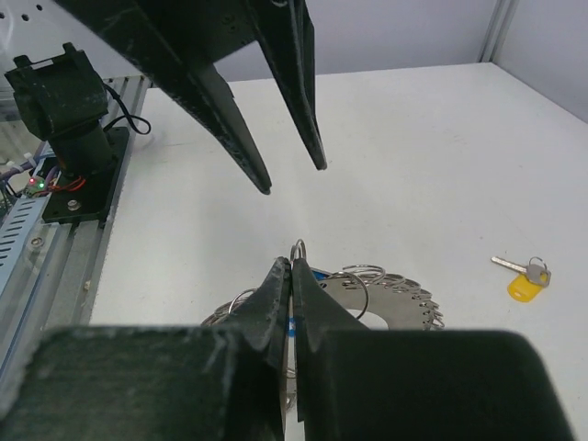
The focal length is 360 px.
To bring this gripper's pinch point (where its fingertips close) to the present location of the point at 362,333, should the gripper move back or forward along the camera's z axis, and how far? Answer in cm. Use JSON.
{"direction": "back", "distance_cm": 11.6}

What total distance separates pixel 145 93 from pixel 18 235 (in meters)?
0.356

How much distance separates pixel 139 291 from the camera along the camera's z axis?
1.106 ft

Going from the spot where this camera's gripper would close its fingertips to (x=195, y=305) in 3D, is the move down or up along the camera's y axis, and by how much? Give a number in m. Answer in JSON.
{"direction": "down", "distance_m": 0.058}

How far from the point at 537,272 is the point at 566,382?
0.350ft

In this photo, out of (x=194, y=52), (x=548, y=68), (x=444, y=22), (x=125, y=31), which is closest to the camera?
(x=125, y=31)

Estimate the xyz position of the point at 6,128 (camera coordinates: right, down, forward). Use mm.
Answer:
(-521, -171, 639)

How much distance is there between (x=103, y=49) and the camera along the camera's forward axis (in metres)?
0.648

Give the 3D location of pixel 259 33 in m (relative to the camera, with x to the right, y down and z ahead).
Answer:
(-0.014, -0.072, 0.135)

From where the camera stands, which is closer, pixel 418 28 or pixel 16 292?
pixel 16 292

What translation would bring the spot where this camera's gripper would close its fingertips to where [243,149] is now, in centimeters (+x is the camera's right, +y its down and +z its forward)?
(-2.2, -5.1, 1.3)

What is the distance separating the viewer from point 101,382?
31mm

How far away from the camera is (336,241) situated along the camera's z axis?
382 mm

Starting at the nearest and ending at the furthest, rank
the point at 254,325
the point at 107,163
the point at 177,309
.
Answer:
the point at 254,325
the point at 177,309
the point at 107,163

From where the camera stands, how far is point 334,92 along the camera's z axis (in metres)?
0.636

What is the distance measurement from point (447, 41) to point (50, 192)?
780 mm

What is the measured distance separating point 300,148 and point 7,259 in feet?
1.209

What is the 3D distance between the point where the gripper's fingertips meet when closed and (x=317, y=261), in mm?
216

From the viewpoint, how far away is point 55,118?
37.0 centimetres

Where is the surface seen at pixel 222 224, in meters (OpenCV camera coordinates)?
(-0.081, 0.002, 0.400)

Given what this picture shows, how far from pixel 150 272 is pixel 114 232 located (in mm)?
78

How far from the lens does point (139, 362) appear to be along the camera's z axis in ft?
0.105

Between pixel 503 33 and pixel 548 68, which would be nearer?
pixel 548 68

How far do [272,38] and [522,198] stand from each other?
41.0 cm

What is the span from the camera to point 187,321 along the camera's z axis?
315mm

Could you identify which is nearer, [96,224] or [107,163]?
[96,224]

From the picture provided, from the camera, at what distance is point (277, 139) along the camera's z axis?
0.528 meters
